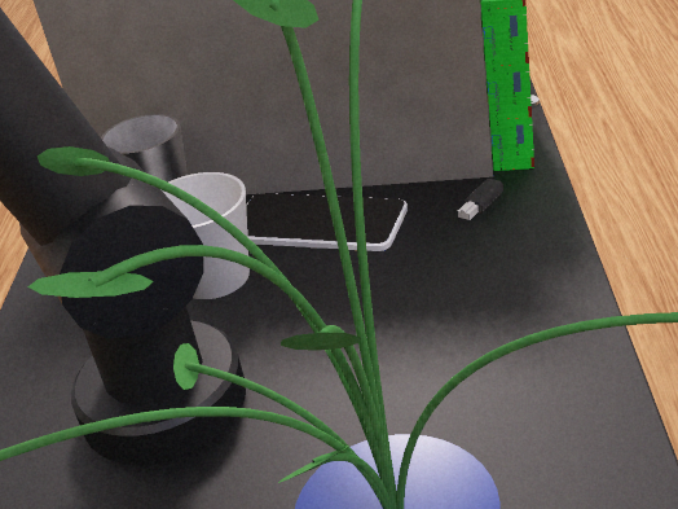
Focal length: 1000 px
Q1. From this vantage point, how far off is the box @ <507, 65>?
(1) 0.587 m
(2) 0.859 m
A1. (2)

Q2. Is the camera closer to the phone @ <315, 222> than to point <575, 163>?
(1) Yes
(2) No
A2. (1)

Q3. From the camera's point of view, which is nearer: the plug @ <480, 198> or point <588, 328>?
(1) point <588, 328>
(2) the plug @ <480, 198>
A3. (1)

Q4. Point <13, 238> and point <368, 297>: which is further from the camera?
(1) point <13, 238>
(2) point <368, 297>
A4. (1)

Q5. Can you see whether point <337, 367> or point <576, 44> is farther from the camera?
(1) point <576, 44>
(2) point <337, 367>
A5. (1)

